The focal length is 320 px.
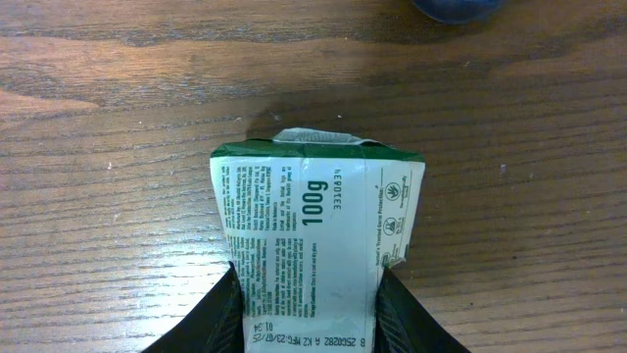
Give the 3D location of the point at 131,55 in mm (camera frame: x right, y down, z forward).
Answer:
(-62, -41, 109)

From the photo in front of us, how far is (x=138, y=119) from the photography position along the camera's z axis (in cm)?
11.0

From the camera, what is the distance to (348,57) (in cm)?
10.9

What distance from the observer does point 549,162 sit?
0.112m

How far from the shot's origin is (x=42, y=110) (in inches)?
4.33

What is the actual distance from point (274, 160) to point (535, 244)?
10.1 cm

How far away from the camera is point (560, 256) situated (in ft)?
0.375

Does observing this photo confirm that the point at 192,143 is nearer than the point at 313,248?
No

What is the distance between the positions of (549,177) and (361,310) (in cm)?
8.5

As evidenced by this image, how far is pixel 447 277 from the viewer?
0.115 metres

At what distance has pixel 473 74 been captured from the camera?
0.110 m

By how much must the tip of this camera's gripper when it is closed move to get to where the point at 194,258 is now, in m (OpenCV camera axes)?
(-0.041, -0.005, 0.019)

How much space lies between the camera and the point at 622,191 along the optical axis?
4.43 inches

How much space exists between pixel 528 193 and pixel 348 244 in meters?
0.076

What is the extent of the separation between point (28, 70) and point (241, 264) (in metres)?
0.103

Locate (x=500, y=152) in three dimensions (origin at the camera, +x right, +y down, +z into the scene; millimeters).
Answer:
(67, -8, 112)

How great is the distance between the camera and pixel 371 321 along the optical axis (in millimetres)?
84

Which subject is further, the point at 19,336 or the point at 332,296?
the point at 19,336

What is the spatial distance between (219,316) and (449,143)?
9.1cm

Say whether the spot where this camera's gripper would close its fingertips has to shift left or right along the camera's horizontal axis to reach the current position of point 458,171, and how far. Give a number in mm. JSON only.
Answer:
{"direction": "right", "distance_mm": 52}

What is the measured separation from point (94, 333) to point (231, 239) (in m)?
0.080

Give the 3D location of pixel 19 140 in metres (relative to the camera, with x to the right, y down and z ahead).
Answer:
(-0.103, -0.012, 0.111)

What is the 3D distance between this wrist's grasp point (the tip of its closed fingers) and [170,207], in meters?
0.057

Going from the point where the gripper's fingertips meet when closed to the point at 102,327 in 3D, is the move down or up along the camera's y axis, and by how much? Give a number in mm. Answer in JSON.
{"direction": "down", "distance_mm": 21}
